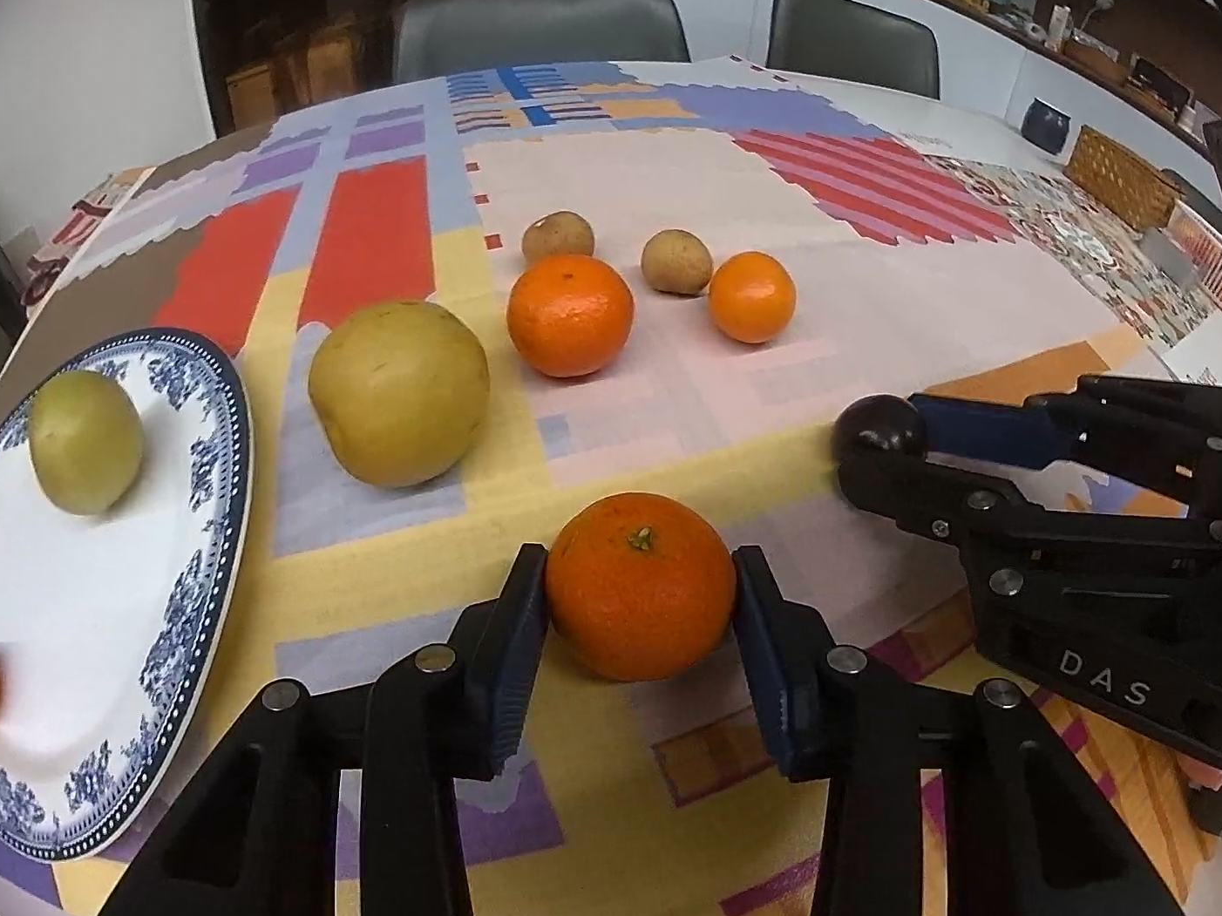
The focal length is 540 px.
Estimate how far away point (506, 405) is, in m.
0.16
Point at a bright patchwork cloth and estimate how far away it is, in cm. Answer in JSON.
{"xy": [819, 206], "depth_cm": 28.1}
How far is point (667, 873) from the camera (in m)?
0.08
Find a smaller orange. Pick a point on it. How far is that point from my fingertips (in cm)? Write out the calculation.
Where the fingertips would meet: at (638, 563), depth ≈ 13.1 cm
Smaller orange: at (750, 296), depth ≈ 17.2 cm
Forward = object depth - fingertip depth = 17.2 - 13.1 = 4.1 cm
Right of the fingertips ≈ 3.7 cm
Down from the fingertips ≈ -7.7 cm
Distance = √(forward² + right² + down²) = √(4.1² + 3.7² + (-7.7)²) = 9.5 cm
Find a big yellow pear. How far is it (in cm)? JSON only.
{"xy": [397, 394], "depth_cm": 11.3}
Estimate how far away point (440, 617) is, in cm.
11.7
